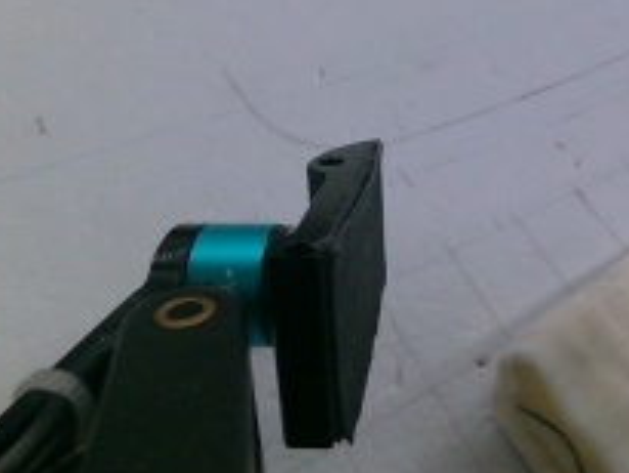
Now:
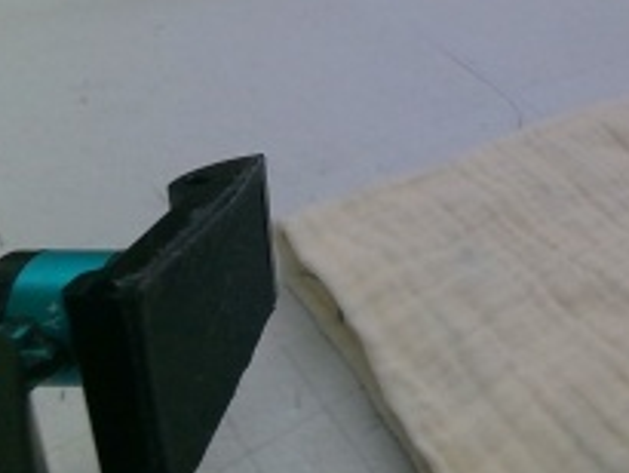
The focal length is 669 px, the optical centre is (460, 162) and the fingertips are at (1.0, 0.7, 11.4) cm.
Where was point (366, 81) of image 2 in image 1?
out of view
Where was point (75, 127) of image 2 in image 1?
out of view
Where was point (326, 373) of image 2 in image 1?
[438, 349]
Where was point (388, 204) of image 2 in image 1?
[508, 126]
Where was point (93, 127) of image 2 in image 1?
out of view
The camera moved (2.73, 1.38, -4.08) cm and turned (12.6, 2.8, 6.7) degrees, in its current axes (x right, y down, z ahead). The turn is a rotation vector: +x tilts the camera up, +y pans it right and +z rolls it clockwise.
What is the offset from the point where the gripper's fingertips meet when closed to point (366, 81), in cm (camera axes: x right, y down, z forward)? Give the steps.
Match in image 1: out of view, so can't triangulate
Depth by eye ≈ 27.9 cm
Right of the camera = (x − centre x) × depth / focal length = (366 − 460) × 27.9 / 669 = -3.9 cm
Down from the camera = (y − centre y) × depth / focal length = (81 − 162) × 27.9 / 669 = -3.4 cm
Offset = (right, down, depth) − fingertips = (-3.9, -3.4, 27.9) − (1.0, 0.7, 11.4) = (-4.9, -4.1, 16.5) cm
Would the fingertips close on that exact spot? no
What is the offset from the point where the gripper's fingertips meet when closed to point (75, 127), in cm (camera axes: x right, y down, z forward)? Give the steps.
Match in image 1: out of view, so can't triangulate
Depth by eye ≈ 22.5 cm
Right of the camera ≈ -13.1 cm
Down from the camera ≈ -1.2 cm
Offset = (right, down, depth) − fingertips = (-13.1, -1.2, 22.5) − (1.0, 0.7, 11.4) = (-14.1, -1.9, 11.1) cm
Would the fingertips close on that exact spot? no
